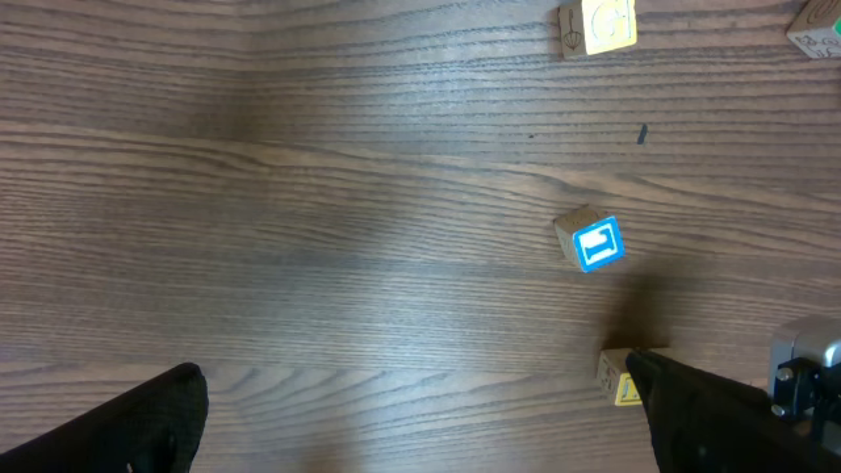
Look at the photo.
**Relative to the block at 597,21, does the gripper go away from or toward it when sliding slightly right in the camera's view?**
Toward.

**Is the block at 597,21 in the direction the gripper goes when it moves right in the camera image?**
Yes.

